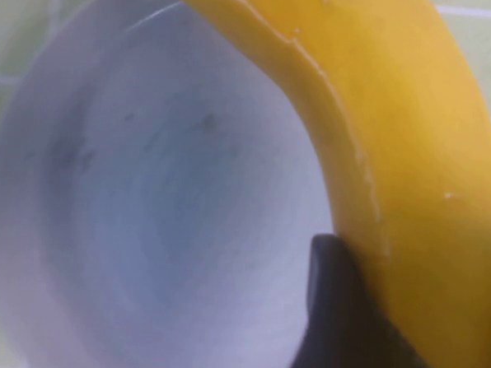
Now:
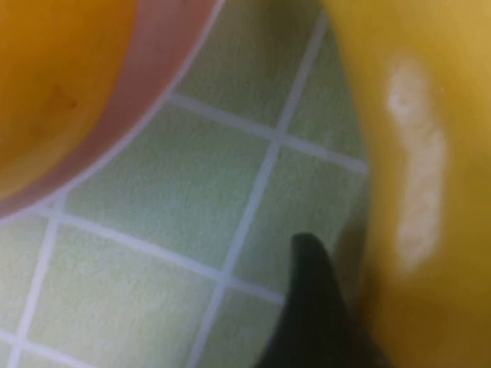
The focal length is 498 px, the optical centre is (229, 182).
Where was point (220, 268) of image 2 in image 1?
out of view
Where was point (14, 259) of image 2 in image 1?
out of view
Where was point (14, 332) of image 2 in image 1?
out of view
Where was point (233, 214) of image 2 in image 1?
out of view
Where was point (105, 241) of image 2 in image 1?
out of view
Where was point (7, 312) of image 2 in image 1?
out of view
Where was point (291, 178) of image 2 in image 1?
out of view
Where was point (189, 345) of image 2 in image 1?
out of view
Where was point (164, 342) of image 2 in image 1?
out of view
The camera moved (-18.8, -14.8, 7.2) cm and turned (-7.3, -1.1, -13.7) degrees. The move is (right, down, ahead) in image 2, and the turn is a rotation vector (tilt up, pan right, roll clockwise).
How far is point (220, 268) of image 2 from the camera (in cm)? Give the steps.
Match in image 1: out of view, so can't triangulate
Depth ≈ 14.5 cm
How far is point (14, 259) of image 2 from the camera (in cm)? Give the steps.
Match in image 1: out of view, so can't triangulate
Depth ≈ 15.1 cm
